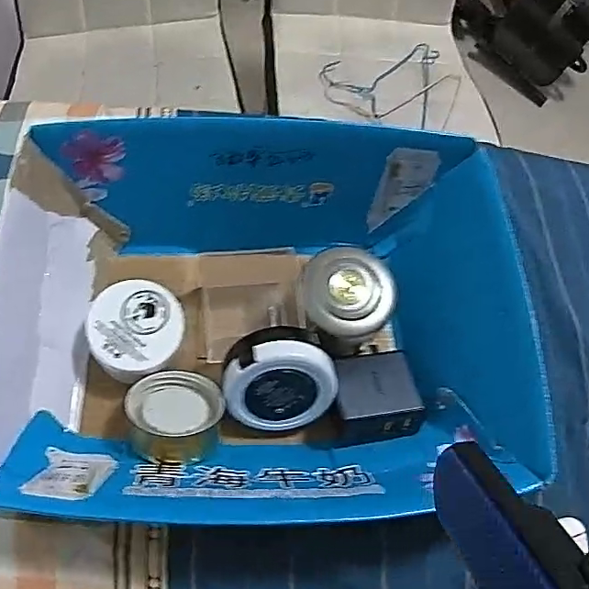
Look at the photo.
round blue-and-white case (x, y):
(281, 390)
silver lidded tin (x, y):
(350, 294)
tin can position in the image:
(175, 413)
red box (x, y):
red box not visible
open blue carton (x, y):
(281, 491)
